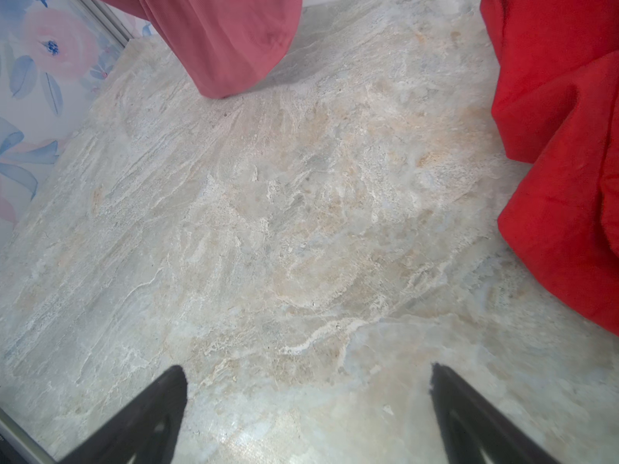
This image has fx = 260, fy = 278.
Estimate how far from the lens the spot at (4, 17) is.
19.8 inches
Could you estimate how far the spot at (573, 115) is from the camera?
6.7 inches
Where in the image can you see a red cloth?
(601, 161)
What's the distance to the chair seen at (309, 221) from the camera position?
No chair in this image
